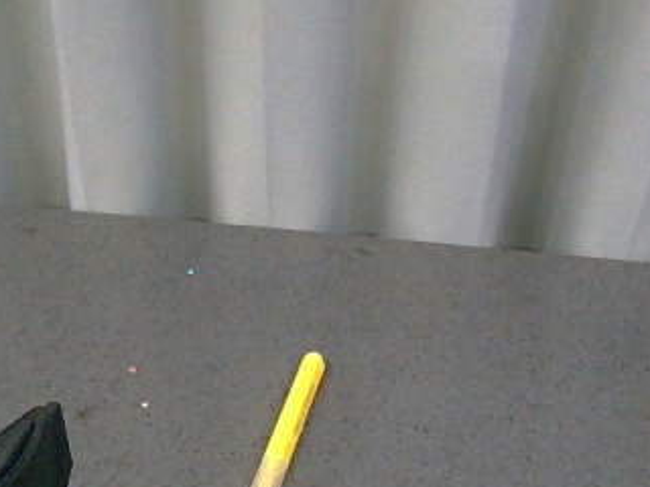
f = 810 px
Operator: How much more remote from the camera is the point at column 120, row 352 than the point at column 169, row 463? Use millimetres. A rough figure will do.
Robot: Estimated 88 millimetres.
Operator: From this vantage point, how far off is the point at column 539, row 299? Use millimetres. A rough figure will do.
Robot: Somewhere near 627 millimetres.
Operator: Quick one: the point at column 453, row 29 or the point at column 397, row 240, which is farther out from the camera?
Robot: the point at column 397, row 240
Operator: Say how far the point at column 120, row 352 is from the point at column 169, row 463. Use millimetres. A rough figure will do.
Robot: I get 113 millimetres.
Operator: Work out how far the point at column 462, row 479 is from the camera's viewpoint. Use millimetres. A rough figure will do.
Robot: Around 457 millimetres.
